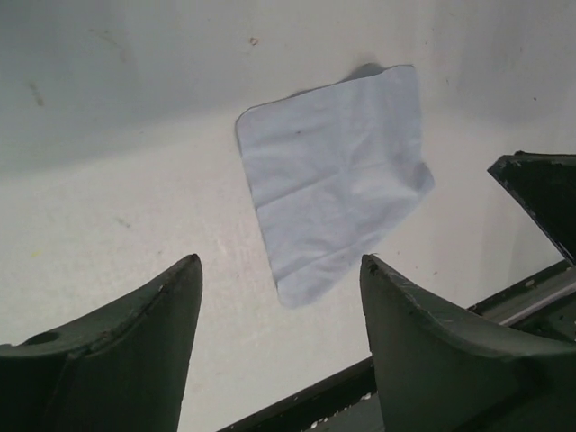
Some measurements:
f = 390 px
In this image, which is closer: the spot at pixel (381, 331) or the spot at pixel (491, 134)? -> the spot at pixel (381, 331)
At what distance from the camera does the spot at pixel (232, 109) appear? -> around 20.7 cm
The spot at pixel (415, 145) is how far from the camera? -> around 27.3 cm
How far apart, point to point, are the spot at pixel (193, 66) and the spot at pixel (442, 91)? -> around 17.4 cm
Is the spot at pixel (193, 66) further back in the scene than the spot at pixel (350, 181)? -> no
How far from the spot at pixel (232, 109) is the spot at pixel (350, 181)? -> around 9.3 cm
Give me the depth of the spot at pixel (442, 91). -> around 26.9 cm
